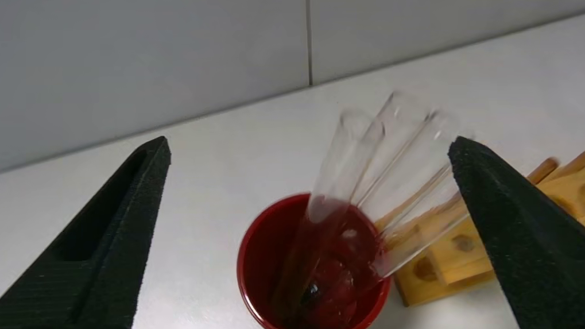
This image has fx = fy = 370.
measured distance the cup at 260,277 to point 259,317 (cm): 4.2
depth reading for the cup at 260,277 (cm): 23.0
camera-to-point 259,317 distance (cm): 18.8
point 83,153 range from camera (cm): 35.7
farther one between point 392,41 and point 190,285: point 392,41
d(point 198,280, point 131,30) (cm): 19.7
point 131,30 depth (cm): 26.8
